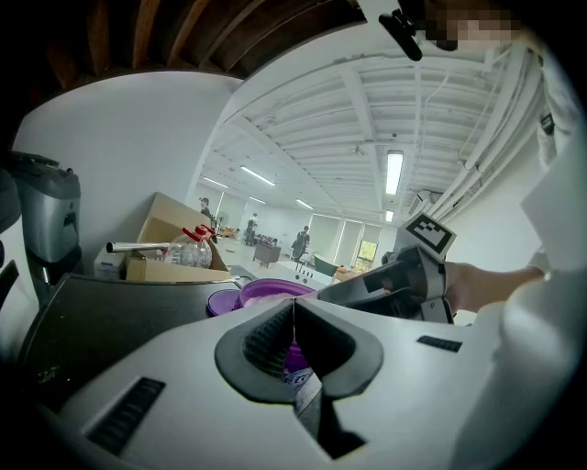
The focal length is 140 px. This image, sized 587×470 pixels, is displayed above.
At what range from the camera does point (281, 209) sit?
4684 mm

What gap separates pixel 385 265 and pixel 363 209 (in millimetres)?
4973

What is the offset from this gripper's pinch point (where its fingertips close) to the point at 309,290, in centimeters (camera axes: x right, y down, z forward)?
(2.9, 6.6, 16.0)

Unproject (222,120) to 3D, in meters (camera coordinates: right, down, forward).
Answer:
(-0.882, -1.427, 1.387)

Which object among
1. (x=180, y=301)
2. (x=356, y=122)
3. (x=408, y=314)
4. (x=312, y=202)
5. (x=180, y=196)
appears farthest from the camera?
(x=312, y=202)

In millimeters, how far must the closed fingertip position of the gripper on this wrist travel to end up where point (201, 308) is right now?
357

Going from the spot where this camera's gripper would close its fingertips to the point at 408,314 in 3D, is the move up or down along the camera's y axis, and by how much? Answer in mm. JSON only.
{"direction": "down", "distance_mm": 39}

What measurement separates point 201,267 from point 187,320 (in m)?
0.462

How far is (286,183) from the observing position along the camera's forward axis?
4141mm

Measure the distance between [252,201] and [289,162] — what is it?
2.261 metres

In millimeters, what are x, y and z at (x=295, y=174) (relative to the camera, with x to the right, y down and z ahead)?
(111, -1480, 3433)

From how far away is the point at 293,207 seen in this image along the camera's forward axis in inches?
186.60

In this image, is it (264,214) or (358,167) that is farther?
(264,214)

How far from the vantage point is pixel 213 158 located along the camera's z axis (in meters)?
3.402

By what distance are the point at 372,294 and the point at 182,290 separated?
491 millimetres

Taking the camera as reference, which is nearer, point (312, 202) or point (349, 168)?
point (349, 168)

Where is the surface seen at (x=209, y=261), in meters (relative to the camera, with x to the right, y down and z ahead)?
(-0.461, 0.164, 0.709)

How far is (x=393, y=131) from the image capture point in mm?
1242

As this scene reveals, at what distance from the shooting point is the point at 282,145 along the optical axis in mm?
2382

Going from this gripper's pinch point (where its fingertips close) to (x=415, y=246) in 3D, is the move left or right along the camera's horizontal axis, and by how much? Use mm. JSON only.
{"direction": "right", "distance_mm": 126}

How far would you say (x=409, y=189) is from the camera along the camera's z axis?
224.0cm

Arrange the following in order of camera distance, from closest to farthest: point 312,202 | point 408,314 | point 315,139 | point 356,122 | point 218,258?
1. point 408,314
2. point 218,258
3. point 356,122
4. point 315,139
5. point 312,202

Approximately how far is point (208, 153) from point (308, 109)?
10.215 ft

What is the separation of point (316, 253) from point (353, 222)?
1.626 meters

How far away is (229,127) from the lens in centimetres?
202.3

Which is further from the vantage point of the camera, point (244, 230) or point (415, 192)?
point (244, 230)

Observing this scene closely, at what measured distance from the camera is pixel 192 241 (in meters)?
0.610
